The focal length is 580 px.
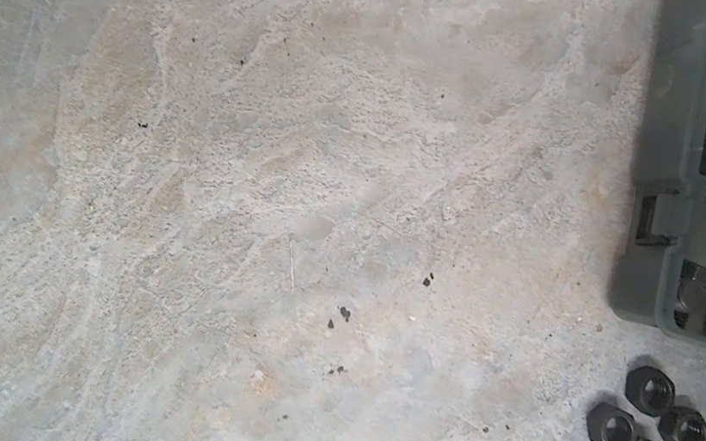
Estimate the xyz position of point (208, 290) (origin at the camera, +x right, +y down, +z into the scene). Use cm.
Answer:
(-7.2, 3.1, 28.3)

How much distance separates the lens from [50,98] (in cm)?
26.9

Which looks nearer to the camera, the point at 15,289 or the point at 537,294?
the point at 15,289

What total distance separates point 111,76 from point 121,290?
9.8cm

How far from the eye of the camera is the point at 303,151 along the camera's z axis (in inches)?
11.63

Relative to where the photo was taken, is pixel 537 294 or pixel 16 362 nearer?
pixel 16 362

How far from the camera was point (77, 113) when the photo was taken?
10.70 inches

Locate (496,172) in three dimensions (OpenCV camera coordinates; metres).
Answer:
(0.077, -0.026, 0.319)

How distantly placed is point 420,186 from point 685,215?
0.423 ft

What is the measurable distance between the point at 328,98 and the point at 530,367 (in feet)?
0.56

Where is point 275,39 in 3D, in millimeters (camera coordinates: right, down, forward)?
(-42, -89, 294)

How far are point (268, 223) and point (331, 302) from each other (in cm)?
4.9

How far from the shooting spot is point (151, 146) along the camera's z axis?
0.28 metres

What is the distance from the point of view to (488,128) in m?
0.32

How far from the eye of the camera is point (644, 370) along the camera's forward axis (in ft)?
1.07

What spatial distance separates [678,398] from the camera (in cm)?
33.7

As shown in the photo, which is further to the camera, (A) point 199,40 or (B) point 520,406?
(B) point 520,406

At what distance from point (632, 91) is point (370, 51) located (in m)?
0.16

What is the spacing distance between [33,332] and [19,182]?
0.215 ft

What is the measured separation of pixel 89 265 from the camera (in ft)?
0.89

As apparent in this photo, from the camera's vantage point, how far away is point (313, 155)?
29.6 cm
